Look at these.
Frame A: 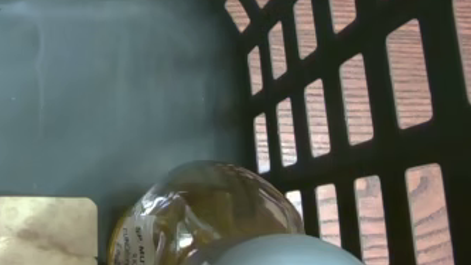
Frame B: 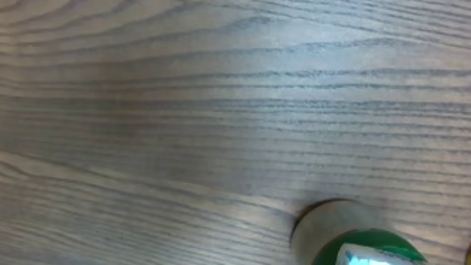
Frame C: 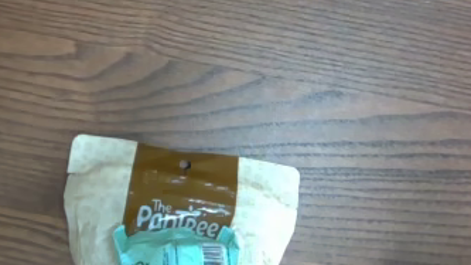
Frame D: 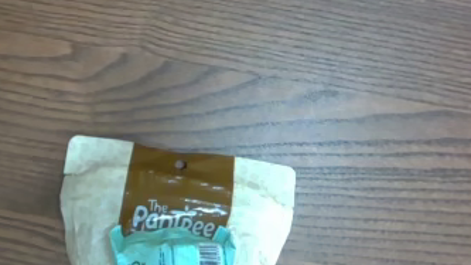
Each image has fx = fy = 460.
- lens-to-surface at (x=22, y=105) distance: 30.3 centimeters
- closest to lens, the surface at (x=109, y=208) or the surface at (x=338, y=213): the surface at (x=109, y=208)
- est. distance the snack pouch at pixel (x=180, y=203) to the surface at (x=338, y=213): 11.1 centimeters
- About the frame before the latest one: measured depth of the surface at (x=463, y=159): 33.6 centimeters
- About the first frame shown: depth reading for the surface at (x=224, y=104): 23.0 centimeters
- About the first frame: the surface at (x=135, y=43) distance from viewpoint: 22.7 centimeters
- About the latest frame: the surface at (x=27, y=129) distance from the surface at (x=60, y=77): 4.3 centimeters
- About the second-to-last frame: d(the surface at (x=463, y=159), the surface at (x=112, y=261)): 24.5 centimeters
